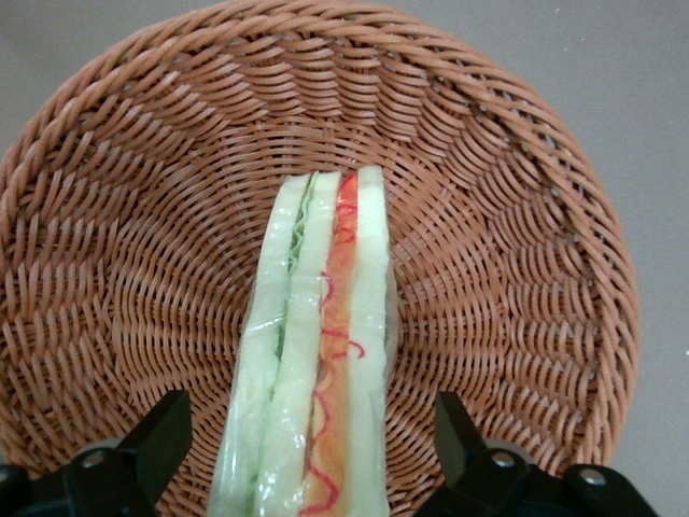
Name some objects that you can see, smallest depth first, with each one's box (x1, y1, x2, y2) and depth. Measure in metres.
- wrapped sandwich: [208, 167, 397, 517], 0.124 m
- brown wicker basket: [0, 0, 638, 516], 0.219 m

